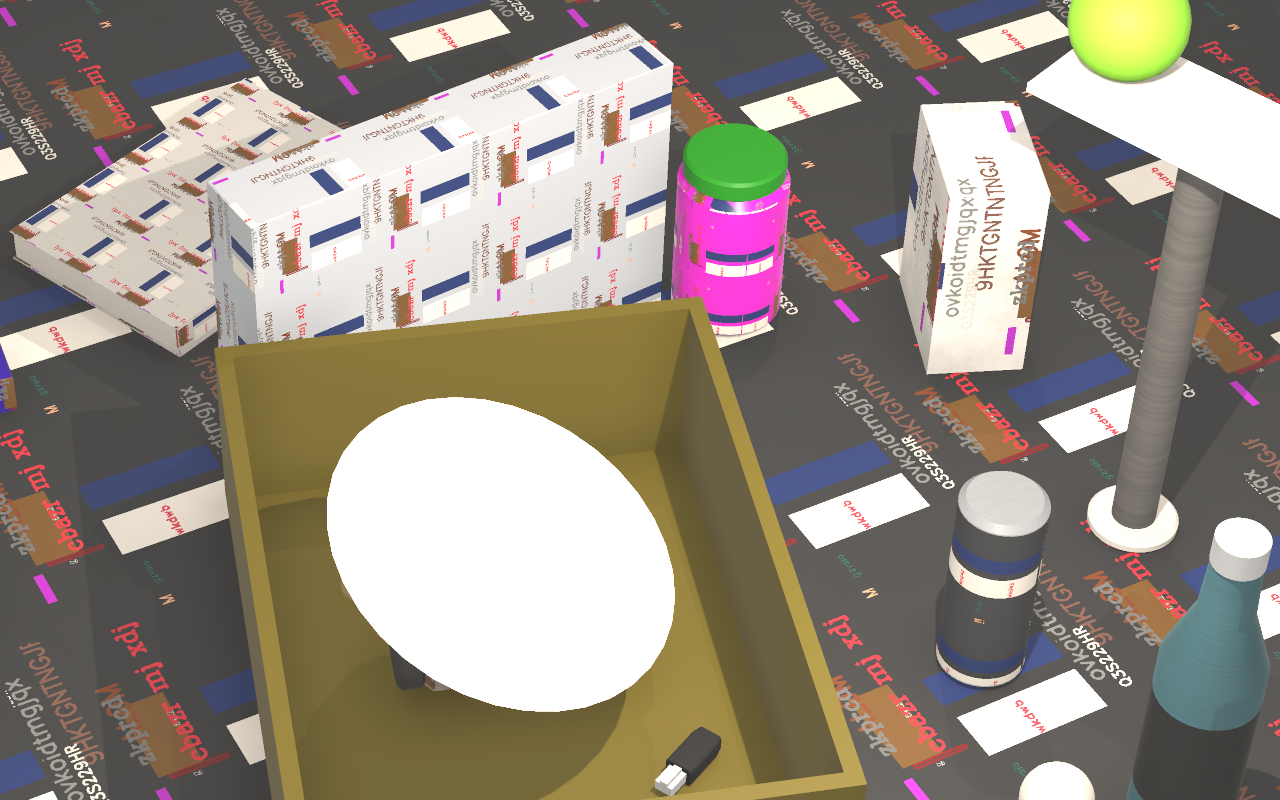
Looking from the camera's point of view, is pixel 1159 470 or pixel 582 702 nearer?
pixel 582 702

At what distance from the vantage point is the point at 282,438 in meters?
1.878

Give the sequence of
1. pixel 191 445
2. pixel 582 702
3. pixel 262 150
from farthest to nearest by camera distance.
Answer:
1. pixel 262 150
2. pixel 191 445
3. pixel 582 702

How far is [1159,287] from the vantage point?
1785 mm

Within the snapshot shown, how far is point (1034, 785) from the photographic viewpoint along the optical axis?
1708 mm

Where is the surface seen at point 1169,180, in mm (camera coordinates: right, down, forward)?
(379, -157, 2184)

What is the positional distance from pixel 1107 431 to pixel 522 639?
483 mm

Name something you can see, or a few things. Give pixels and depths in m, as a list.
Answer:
- box [458,204]: 1.886 m
- can [992,577]: 1.746 m

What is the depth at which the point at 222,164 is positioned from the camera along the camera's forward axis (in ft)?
6.952

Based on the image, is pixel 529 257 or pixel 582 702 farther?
pixel 529 257

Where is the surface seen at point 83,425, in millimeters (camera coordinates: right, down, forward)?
(-356, 16, 1952)

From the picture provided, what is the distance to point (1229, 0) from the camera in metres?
2.355

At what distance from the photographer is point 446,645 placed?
1.663 metres

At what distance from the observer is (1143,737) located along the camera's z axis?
1.683 meters

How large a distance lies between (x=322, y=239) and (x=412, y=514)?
20.9cm

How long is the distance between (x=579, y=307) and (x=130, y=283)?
11.73 inches

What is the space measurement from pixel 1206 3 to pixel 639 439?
0.685 m

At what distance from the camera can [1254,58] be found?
2.299 meters
